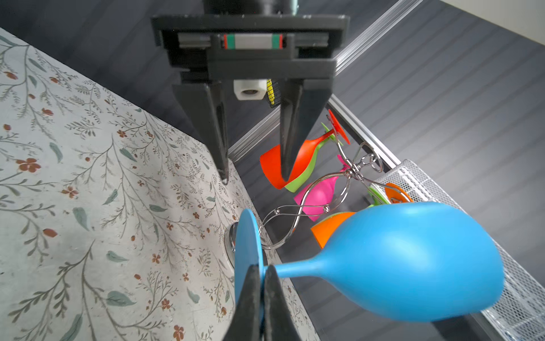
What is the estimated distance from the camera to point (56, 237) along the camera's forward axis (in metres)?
0.199

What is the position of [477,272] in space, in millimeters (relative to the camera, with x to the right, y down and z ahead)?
(134, 62, 119)

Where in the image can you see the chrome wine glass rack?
(358,168)

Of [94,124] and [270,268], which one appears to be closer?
[270,268]

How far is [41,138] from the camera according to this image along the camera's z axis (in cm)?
24.5

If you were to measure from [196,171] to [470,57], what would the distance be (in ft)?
2.930

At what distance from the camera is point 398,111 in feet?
2.101

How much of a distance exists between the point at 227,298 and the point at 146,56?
0.518 m

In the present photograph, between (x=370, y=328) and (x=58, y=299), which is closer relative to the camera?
(x=58, y=299)

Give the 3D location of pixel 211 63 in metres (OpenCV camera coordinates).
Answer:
(-0.026, -0.049, 0.098)

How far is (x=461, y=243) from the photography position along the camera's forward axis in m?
0.125

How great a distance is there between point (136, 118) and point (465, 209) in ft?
2.815

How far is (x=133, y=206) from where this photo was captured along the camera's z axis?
297 millimetres

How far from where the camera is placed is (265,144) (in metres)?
0.830

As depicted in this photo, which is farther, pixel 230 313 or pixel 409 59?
pixel 409 59

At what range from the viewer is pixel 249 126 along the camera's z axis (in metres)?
0.803

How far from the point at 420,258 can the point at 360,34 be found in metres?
0.844

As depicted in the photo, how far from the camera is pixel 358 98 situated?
2.332 feet
